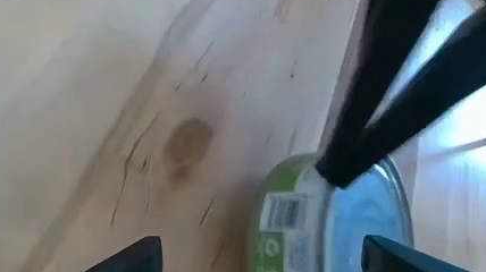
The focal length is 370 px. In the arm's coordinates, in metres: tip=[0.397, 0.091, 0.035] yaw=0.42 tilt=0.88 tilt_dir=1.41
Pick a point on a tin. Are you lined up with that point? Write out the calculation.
Tin: at (334, 268)
Where the gripper would land if lowered vertically: (197, 265)
Offset right in the picture ≈ 0.025 m
Offset up in the picture ≈ -0.003 m
Picture right, in the arm's axes = (cos(yaw), sin(yaw)) = (cos(0.42), sin(0.42)) = (0.913, 0.408)
Picture up, in the arm's axes = (-sin(yaw), cos(yaw)) = (-0.408, 0.913)
Move = offset right × picture right + offset up × picture up = 0.025 × (0.913, 0.408) + (-0.003) × (-0.408, 0.913) = (0.024, 0.007) m
Goal = tip + move = (0.397, 0.091) + (0.024, 0.007) = (0.421, 0.098) m
Length of the move = √(0.024² + 0.007²) = 0.025 m
Lined up (within 0.02 m)? 0.025 ≥ 0.02, so no
